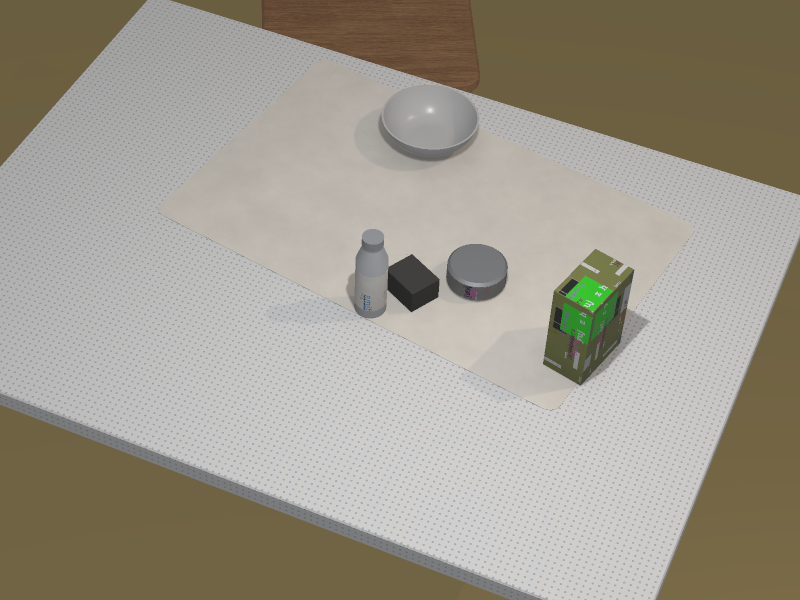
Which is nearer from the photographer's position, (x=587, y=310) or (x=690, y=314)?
(x=587, y=310)

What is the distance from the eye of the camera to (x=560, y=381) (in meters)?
2.392

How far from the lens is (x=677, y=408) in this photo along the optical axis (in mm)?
2369

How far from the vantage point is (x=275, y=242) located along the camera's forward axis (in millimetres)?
2550

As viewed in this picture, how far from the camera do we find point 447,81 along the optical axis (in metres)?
3.567

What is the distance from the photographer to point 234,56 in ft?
9.290

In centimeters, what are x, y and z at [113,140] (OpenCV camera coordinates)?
(-43.3, -24.1, 268.5)

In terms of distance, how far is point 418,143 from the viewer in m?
2.701

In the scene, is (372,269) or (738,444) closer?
(372,269)

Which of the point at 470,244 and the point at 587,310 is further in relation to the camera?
the point at 470,244

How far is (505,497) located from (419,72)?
4.944 ft

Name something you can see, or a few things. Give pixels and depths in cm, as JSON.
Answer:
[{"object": "can", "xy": [476, 272], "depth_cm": 247.6}, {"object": "bottle", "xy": [371, 275], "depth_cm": 239.4}]

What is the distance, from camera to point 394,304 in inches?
97.49

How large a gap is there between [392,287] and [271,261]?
18.2cm

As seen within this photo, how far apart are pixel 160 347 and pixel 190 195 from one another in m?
0.298

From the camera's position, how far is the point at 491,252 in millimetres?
2504

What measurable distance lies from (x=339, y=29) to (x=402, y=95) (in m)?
0.986

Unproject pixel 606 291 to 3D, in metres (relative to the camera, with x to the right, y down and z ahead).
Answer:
(0.268, -0.011, 2.307)
